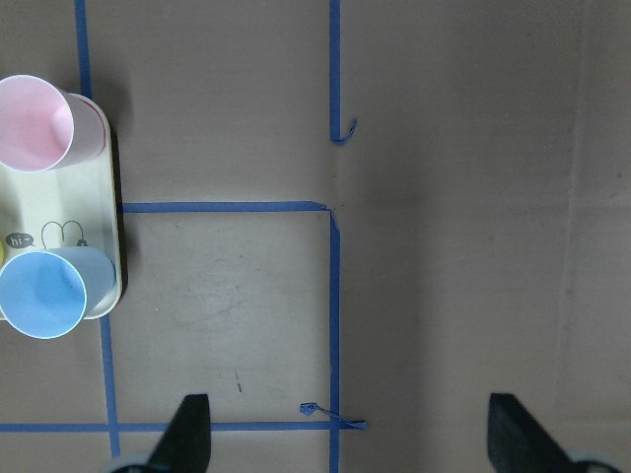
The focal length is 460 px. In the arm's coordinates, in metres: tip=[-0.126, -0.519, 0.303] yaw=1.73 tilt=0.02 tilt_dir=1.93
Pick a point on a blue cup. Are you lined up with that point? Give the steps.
Blue cup: pixel (51, 286)
Where the gripper would land: (327, 261)
Error right in the picture ≈ -0.271 m
Error up in the picture ≈ -0.013 m
Picture right, in the arm's axes = (cos(yaw), sin(yaw)) = (cos(1.73), sin(1.73)) = (-0.159, 0.987)
Picture up, in the arm's axes = (-sin(yaw), cos(yaw)) = (-0.987, -0.159)
Move = error right × picture right + error up × picture up = -0.271 × (-0.159, 0.987) + (-0.013) × (-0.987, -0.159) = (0.056, -0.265) m
New position = tip + move = (-0.126, -0.519) + (0.056, -0.265) = (-0.070, -0.784) m
Length of the move = √(0.056² + (-0.265)²) = 0.271 m
Lined up (within 0.02 m)? 0.271 ≥ 0.02, so no
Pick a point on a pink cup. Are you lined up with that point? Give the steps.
Pink cup: pixel (51, 130)
Where the gripper would land: (327, 261)
Error right in the picture ≈ -0.266 m
Error up in the picture ≈ 0.138 m
Picture right, in the arm's axes = (cos(yaw), sin(yaw)) = (cos(1.73), sin(1.73)) = (-0.159, 0.987)
Picture up, in the arm's axes = (-sin(yaw), cos(yaw)) = (-0.987, -0.159)
Move = error right × picture right + error up × picture up = -0.266 × (-0.159, 0.987) + 0.138 × (-0.987, -0.159) = (-0.094, -0.284) m
New position = tip + move = (-0.126, -0.519) + (-0.094, -0.284) = (-0.220, -0.803) m
Length of the move = √((-0.094)² + (-0.284)²) = 0.299 m
Lined up (within 0.02 m)? 0.299 ≥ 0.02, so no
